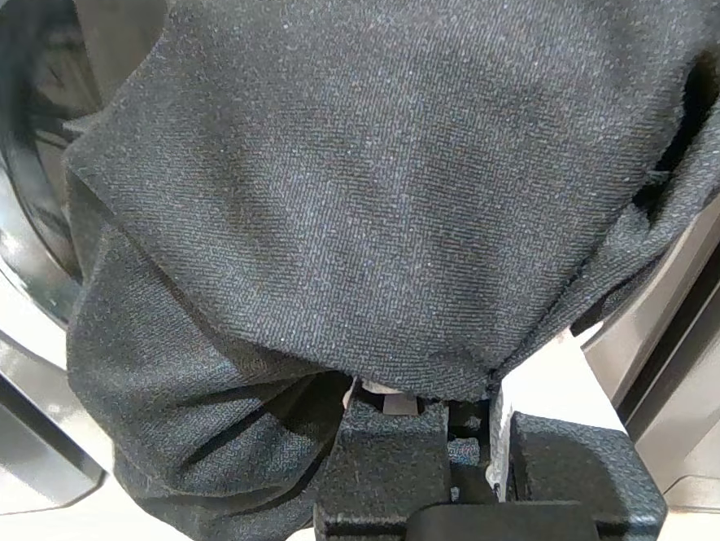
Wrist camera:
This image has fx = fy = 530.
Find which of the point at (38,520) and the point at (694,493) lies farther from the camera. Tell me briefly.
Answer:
That's the point at (38,520).
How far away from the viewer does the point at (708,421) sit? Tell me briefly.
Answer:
It's roughly 0.538 m from the lens.
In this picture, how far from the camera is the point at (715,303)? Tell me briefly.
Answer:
0.452 m or so.
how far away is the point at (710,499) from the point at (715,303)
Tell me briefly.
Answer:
Close to 0.403 m.
